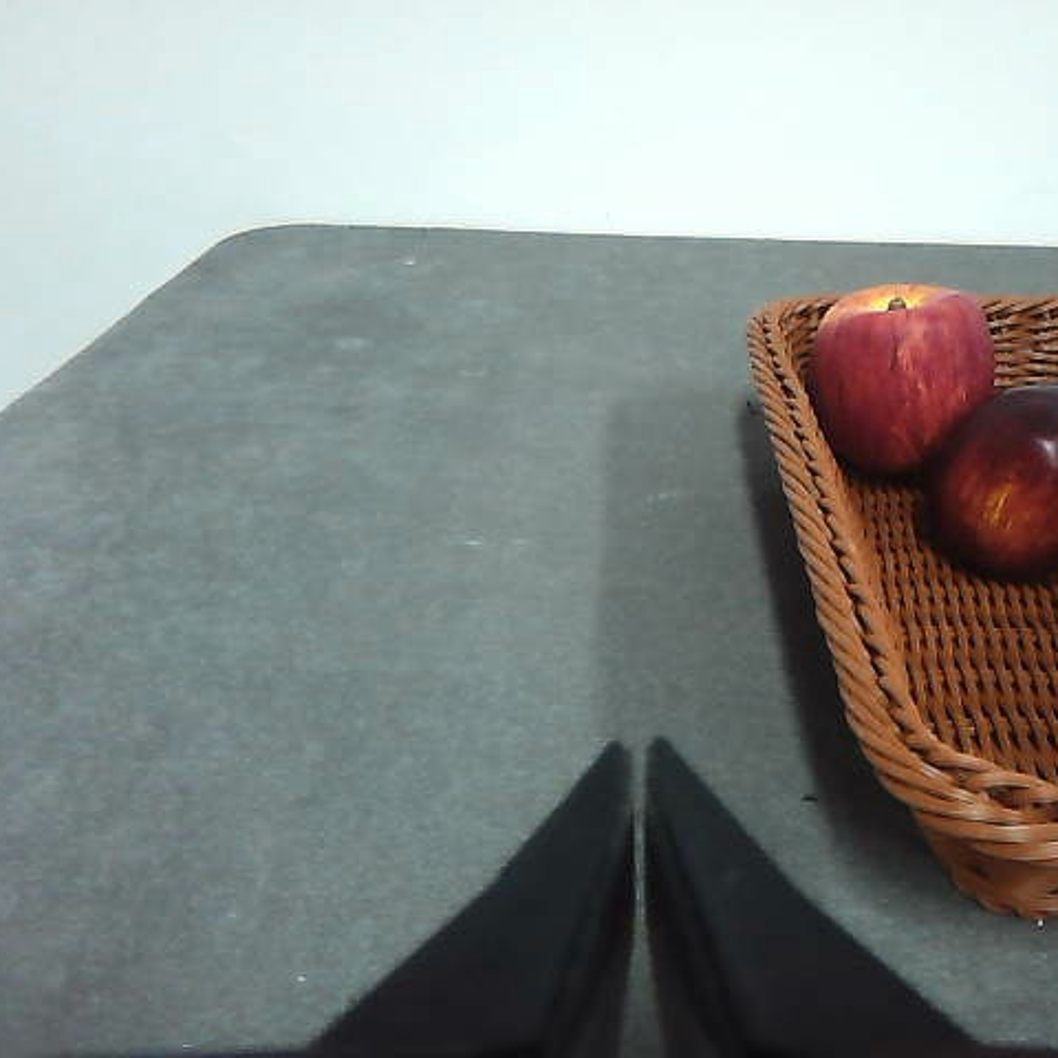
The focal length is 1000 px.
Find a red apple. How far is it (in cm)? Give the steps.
Pixel: (904, 358)
Opposite edges: (902, 285), (902, 470)
Size in pixels = 470 - 285 = 185 px
Physical size: about 7.1 cm
Distance from the camera = focal length * physical size / size in pixels = 1000 * 7.1 / 185 = 38.4 cm
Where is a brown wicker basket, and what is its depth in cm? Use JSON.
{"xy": [973, 682], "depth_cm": 29.6}
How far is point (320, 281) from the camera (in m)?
0.604
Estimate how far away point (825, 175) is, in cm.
67.9
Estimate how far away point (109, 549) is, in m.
0.357
